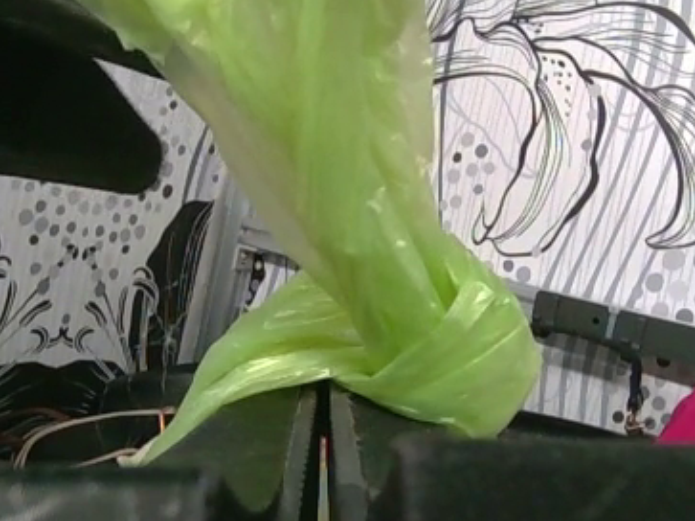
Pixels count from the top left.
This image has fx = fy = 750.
[request] Give the depth of the spot at 477,372 relative to the camera. Say it as you would aloud.
[reply] four inches
[request] Checking: how far is the knot at 443,334 from my camera right now? Say it as you would aloud.
[reply] four inches
[request] So how much further back is the spot at 632,135 than the spot at 445,341, then? Say it as you would aloud.
[reply] twenty inches
[request] If I'm looking through this camera, how far away is the spot at 462,167? Say it as you would aloud.
[reply] twenty-eight inches
[request] How far from the camera would you say the spot at 508,104 is? Say it as you would aloud.
[reply] twenty-seven inches
